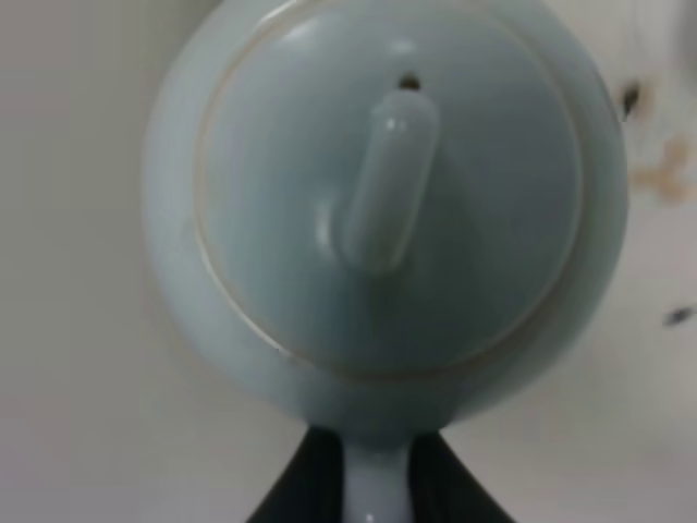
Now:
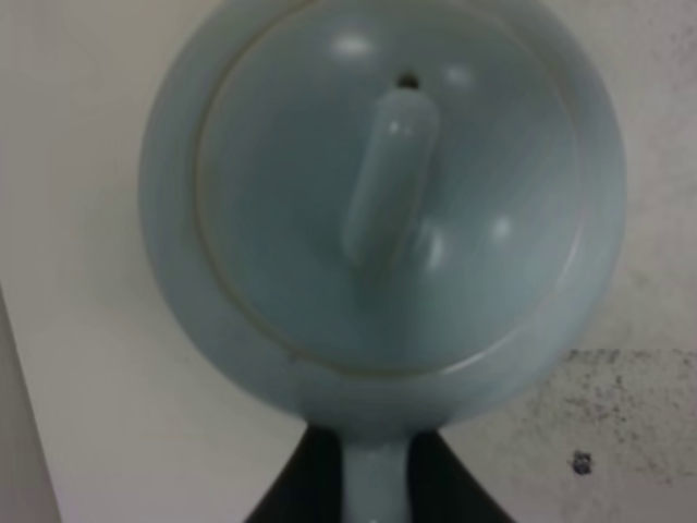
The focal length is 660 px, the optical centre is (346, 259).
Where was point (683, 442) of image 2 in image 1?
out of view
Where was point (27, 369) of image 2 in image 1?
out of view
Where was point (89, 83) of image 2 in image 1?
[505, 435]
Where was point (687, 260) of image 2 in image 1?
out of view
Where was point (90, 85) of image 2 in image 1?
[506, 437]
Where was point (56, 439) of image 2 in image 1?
out of view
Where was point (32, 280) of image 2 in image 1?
out of view
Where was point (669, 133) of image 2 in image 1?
out of view
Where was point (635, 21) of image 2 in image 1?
out of view
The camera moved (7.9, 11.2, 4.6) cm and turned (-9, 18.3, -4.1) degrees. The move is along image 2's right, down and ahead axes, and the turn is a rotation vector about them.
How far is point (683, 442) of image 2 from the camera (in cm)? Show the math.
Same point in image 1: out of view, so can't triangulate
Depth ≈ 22.3 cm
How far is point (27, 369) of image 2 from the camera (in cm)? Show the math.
Same point in image 1: out of view, so can't triangulate
Depth ≈ 35.3 cm
